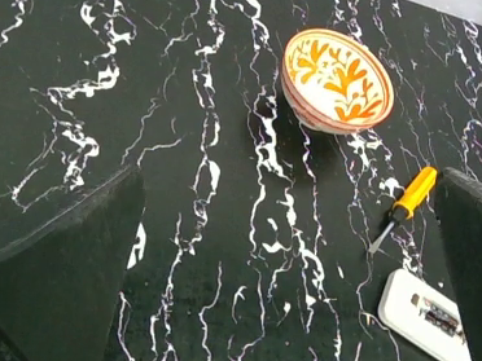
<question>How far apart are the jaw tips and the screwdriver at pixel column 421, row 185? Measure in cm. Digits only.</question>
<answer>37</answer>
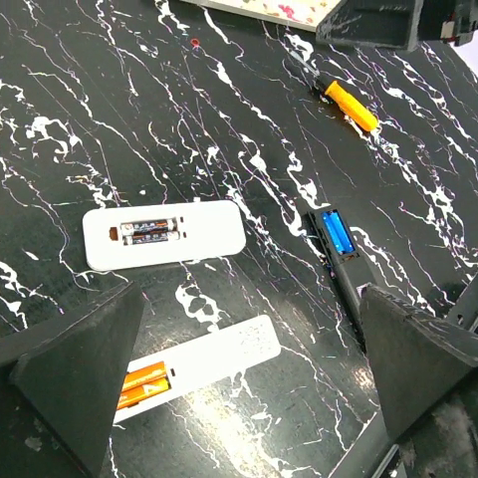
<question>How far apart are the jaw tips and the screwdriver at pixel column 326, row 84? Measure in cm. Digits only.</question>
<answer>39</answer>
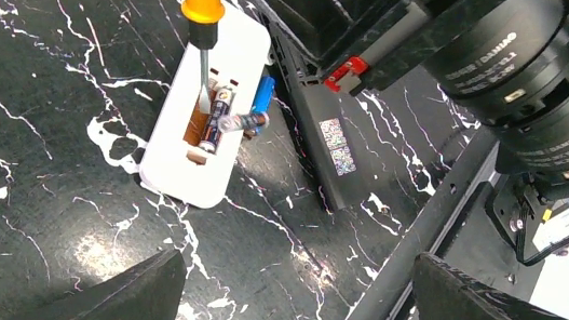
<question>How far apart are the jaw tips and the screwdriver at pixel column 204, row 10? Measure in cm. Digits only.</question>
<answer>12</answer>
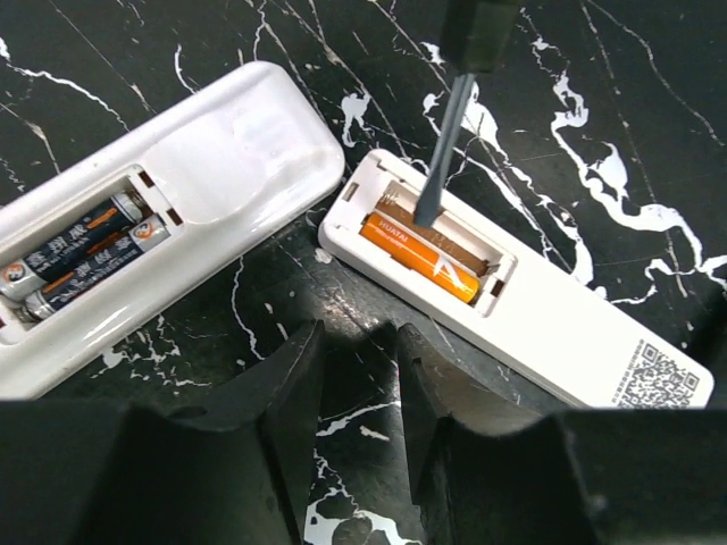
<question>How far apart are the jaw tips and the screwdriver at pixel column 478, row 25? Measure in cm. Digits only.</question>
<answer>10</answer>
